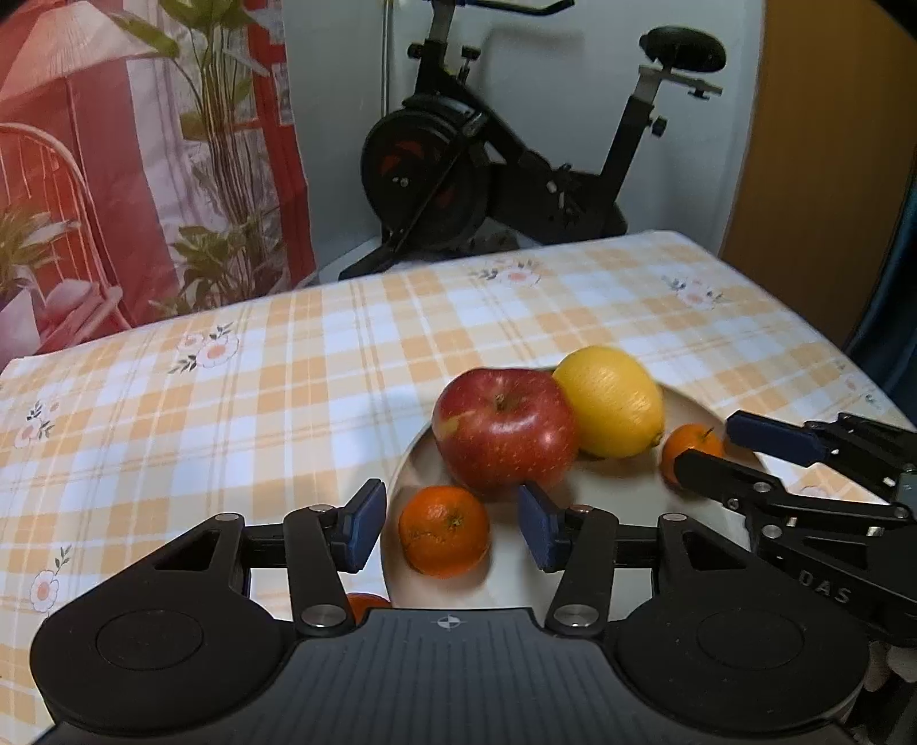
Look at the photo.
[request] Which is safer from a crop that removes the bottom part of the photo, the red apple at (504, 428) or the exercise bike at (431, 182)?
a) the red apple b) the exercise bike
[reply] b) the exercise bike
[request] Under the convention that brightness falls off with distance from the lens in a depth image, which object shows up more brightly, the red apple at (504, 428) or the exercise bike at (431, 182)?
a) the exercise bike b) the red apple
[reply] b) the red apple
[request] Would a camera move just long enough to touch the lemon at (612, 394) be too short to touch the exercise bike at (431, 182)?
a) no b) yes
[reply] b) yes
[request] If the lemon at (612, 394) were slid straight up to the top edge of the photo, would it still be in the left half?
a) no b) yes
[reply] a) no
